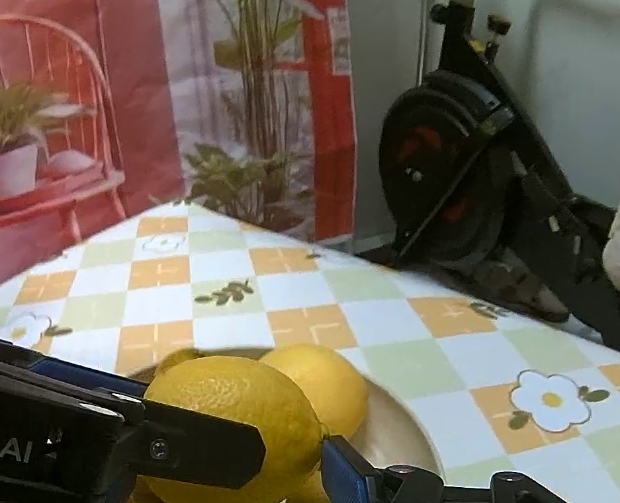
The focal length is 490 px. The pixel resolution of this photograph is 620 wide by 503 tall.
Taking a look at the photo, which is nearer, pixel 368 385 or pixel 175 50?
pixel 368 385

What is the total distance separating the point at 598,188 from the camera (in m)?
1.10

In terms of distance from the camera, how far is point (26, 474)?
66 millimetres

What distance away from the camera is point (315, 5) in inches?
36.12

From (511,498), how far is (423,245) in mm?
1286

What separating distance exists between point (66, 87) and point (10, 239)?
303mm

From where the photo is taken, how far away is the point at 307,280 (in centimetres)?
41.0

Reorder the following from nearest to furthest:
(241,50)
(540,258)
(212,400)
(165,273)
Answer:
(212,400) → (165,273) → (241,50) → (540,258)

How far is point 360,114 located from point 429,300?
112.3cm

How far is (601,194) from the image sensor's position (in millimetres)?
1099

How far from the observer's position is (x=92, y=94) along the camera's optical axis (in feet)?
2.58

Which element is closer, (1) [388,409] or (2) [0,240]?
(1) [388,409]

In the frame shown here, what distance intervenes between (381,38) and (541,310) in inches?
34.38

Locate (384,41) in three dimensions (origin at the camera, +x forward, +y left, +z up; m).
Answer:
(1.376, -0.238, 0.628)

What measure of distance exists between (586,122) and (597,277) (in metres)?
0.46

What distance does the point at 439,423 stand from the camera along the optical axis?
265 millimetres

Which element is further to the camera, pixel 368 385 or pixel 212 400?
pixel 368 385

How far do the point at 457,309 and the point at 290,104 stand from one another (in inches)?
28.04

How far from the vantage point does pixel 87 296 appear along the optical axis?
394mm

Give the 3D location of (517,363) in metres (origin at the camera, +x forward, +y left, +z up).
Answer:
(0.311, -0.144, -0.070)

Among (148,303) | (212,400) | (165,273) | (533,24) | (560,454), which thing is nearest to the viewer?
(212,400)

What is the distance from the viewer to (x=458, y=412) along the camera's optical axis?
0.27 m

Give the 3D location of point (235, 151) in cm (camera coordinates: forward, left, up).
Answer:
(96.4, 14.3, 20.0)
